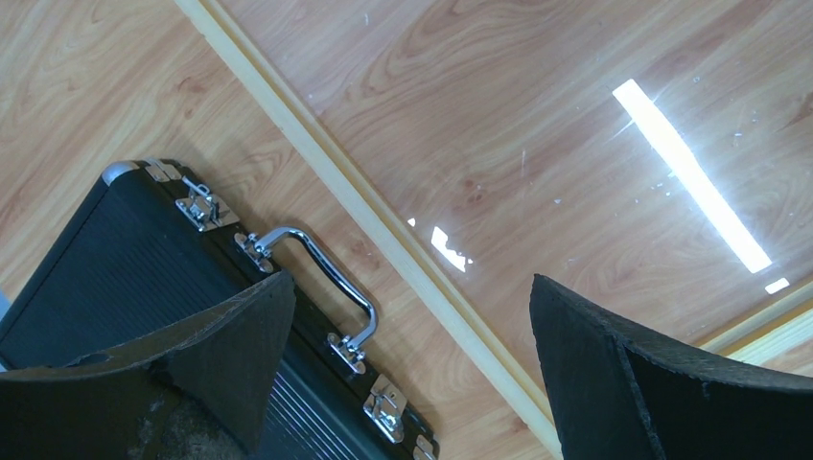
Prompt: For alignment with the metal clip located at x=384, y=402, would you move the gripper left or right?
Response: left

Prompt: How far apart are the fingertips and the black case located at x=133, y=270 in centimeters? Number only.
Response: 21.8

